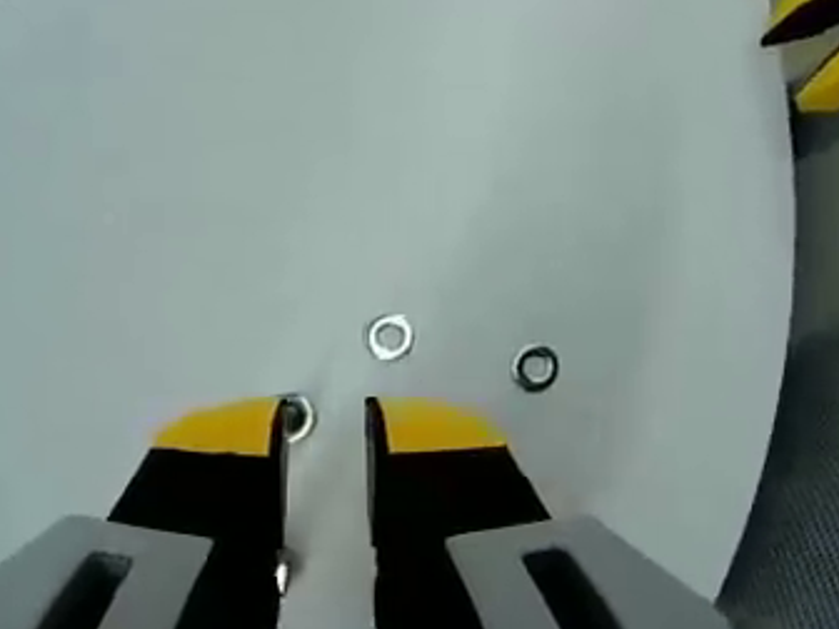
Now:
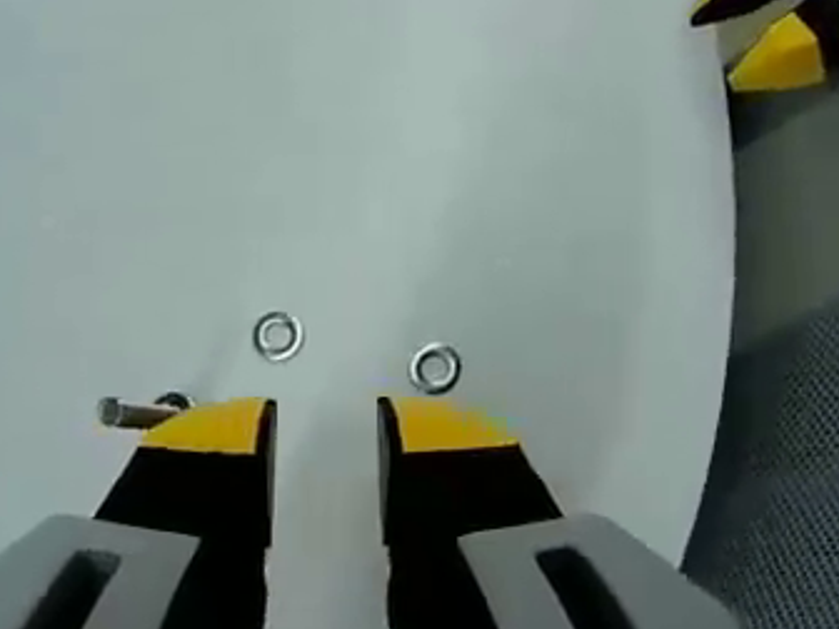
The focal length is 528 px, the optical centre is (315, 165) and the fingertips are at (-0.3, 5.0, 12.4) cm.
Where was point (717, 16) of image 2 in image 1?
[785, 38]
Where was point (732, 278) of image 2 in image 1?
[789, 288]
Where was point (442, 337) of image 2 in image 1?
[536, 338]
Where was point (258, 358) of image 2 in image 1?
[368, 359]
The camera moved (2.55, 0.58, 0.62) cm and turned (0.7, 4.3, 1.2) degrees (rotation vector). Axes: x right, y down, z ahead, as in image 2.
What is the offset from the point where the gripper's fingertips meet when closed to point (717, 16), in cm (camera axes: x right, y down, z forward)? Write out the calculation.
In image 1: (785, 38)
Lens distortion: too large to triangulate
Depth by eye ~ 20.1 cm
Right of the camera ~ 20.4 cm
Down from the camera ~ -7.5 cm
Offset = (right, down, depth) - fingertips = (20.4, -7.5, 20.1) - (-0.3, 5.0, 12.4) = (20.7, -12.5, 7.7) cm
Between the fingers? no
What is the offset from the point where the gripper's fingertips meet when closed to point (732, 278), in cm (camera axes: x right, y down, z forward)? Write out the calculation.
In image 1: (789, 288)
Lens distortion: too large to triangulate
Depth by eye ~ 18.0 cm
Right of the camera ~ 19.0 cm
Down from the camera ~ 5.2 cm
Offset = (right, down, depth) - fingertips = (19.0, 5.2, 18.0) - (-0.3, 5.0, 12.4) = (19.3, 0.2, 5.6) cm
Between the fingers? no
